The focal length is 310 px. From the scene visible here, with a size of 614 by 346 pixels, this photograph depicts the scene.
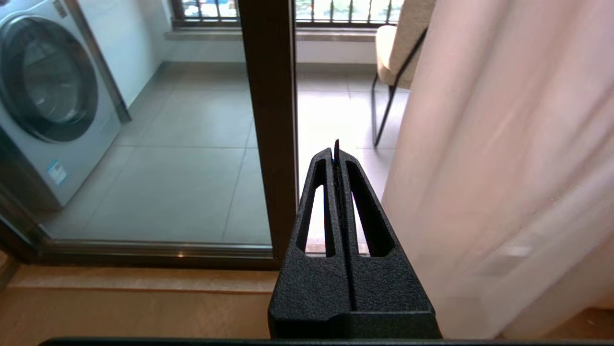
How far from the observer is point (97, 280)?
1.133 m

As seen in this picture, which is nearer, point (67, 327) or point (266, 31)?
point (266, 31)

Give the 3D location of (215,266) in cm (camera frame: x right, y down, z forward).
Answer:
(-33.4, 32.0, 114.7)

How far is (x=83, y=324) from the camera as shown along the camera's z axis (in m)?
1.042

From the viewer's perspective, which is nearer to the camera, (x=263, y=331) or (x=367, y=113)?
(x=263, y=331)

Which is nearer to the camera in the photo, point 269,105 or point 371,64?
point 269,105

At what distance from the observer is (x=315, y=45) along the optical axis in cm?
214.3

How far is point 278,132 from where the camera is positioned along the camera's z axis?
0.713 meters

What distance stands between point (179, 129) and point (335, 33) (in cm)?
162.2

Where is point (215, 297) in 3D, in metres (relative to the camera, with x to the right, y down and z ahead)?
(-0.316, 0.409, 1.083)

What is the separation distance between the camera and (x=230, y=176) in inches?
35.21

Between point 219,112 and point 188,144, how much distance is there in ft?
0.486

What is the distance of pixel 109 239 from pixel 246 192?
0.646 m

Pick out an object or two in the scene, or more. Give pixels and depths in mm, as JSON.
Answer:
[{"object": "chair", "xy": [398, 43], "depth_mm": 1312}, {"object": "balcony door", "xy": [269, 119], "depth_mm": 690}]

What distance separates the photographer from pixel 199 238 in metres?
1.128

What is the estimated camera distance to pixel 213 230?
1086 mm

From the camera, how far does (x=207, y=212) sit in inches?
39.74

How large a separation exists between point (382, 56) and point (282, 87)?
1.108 metres
